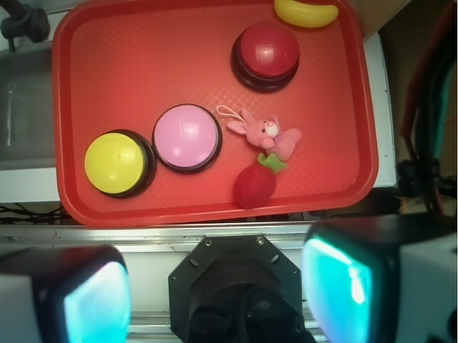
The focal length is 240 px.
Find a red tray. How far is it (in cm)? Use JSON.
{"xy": [129, 64], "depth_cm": 30.4}
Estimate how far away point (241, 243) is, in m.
0.267
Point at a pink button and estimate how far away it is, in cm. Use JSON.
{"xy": [187, 138], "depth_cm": 26.9}
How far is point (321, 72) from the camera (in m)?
0.311
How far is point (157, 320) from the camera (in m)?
0.288
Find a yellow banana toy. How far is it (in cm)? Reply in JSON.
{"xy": [307, 11], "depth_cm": 29.0}
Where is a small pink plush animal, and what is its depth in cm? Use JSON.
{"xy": [265, 133], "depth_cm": 27.2}
